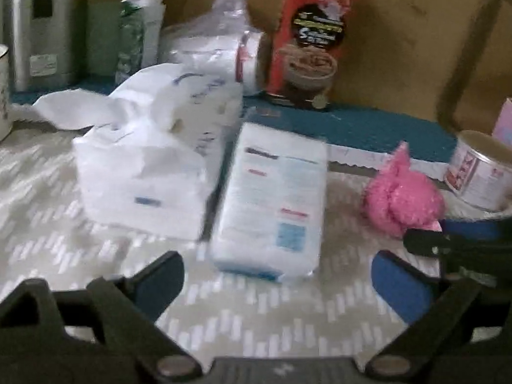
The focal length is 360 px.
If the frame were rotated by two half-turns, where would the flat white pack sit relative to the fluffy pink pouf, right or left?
left

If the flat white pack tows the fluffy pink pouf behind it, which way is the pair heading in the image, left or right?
left

